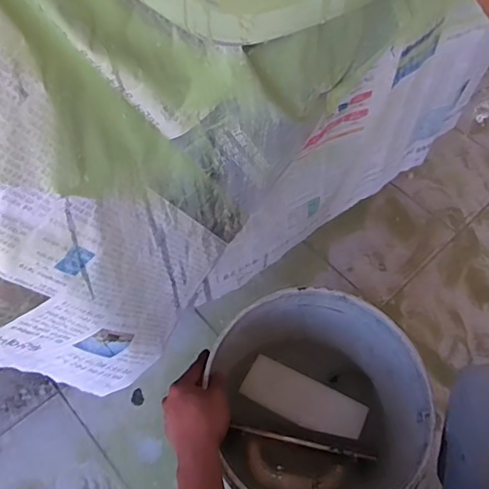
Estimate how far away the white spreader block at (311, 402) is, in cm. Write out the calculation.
Edge pixels: (247, 373), (362, 430)
True size ~ 20.0 cm
Apparent size = sqrt((362 - 247)**2 + (430 - 373)**2) = 128 px
Focal length ~ 490 px
Distance from the camera = focal length * true size / apparent size = 490 * 20.0 / 128 = 76.6 cm
